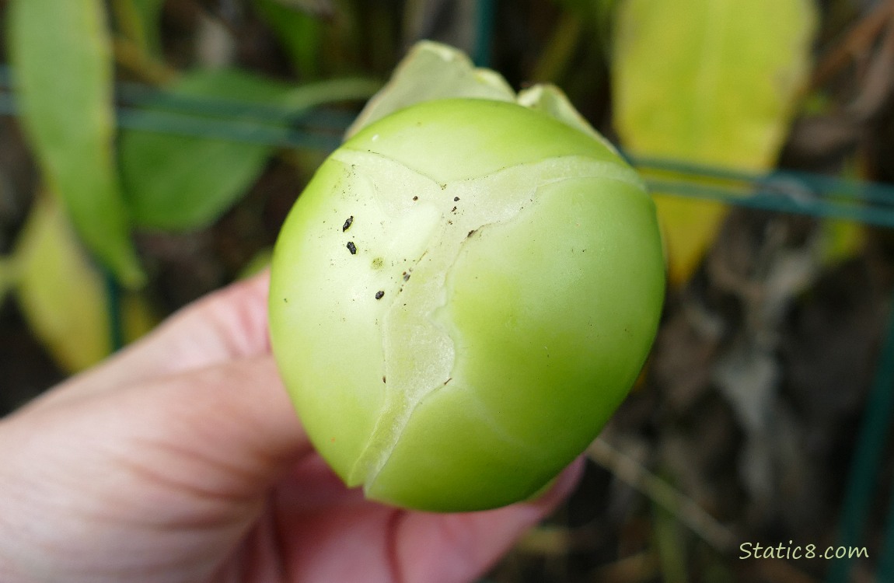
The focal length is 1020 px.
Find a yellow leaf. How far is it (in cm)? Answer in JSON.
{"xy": [68, 291], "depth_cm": 23.4}
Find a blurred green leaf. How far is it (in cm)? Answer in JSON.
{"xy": [210, 161], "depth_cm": 21.6}
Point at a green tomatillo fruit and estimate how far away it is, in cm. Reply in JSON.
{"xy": [463, 302], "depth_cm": 11.8}
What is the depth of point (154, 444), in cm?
14.3
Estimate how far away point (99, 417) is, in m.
0.144
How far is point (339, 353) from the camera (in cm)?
12.1
